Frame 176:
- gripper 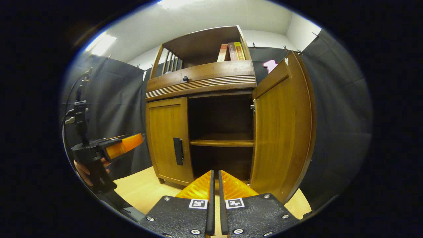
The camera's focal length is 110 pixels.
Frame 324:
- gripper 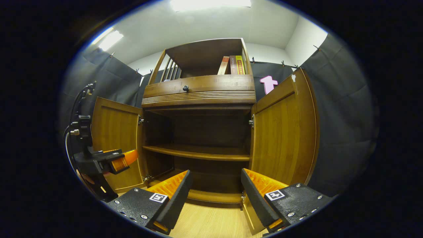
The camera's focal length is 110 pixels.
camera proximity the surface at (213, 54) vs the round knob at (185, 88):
the round knob at (185, 88)
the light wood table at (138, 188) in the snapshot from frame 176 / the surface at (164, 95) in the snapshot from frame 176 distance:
71.9 centimeters
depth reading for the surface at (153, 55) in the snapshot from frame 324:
141.4 centimeters
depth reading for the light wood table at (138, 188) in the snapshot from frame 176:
44.4 centimeters
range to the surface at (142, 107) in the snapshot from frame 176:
122.3 centimeters
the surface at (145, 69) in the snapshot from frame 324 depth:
132.6 centimeters
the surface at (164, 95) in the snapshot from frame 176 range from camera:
47.7 centimeters
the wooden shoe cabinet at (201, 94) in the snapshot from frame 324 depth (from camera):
43.4 centimeters
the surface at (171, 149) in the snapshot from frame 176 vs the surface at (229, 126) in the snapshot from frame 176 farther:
the surface at (229, 126) in the snapshot from frame 176
